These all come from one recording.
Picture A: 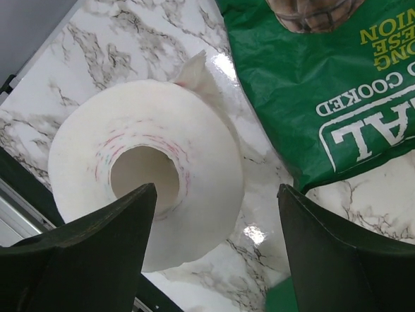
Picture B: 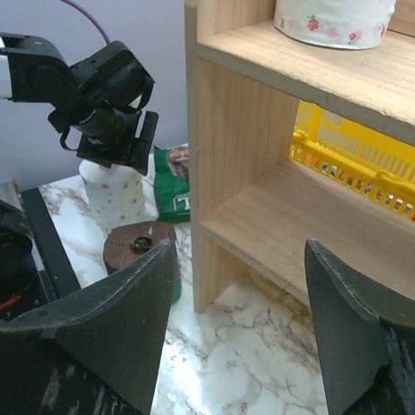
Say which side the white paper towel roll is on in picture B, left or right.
Right
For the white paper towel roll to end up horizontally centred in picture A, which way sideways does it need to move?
Right
